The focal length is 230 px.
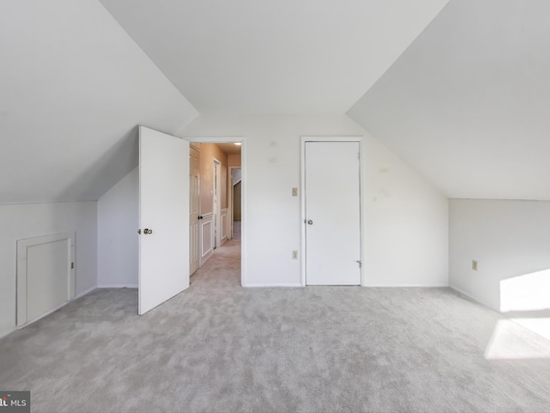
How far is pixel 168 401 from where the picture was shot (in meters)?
1.33

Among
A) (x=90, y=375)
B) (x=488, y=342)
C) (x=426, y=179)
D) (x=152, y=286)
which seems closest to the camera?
(x=90, y=375)

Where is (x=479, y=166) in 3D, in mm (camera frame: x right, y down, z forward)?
(1866, -362, 2121)

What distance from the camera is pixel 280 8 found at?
1345 mm

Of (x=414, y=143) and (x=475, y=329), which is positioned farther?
(x=414, y=143)

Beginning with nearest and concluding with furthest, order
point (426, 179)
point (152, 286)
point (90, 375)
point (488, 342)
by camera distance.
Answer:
point (90, 375)
point (488, 342)
point (152, 286)
point (426, 179)

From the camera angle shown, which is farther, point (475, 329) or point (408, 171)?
point (408, 171)

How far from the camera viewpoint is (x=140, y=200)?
2283 mm

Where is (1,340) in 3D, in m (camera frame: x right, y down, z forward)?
(-2.22, 1.09, 1.85)

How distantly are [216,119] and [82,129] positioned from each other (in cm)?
149

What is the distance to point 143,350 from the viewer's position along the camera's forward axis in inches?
69.5

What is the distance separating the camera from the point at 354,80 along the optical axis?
218 centimetres

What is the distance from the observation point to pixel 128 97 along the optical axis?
1954 millimetres

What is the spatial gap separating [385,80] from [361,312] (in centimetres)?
224

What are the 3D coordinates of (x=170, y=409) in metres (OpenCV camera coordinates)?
(-0.58, 1.13, 1.29)

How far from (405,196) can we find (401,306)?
1.35 m

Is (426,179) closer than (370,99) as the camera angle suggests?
No

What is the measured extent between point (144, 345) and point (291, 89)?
2.64 m

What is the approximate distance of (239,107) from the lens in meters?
2.82

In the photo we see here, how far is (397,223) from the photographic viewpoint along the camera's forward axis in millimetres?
3046

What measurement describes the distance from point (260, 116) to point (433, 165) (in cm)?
214

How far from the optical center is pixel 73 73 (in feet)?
4.77

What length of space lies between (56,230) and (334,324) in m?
3.00
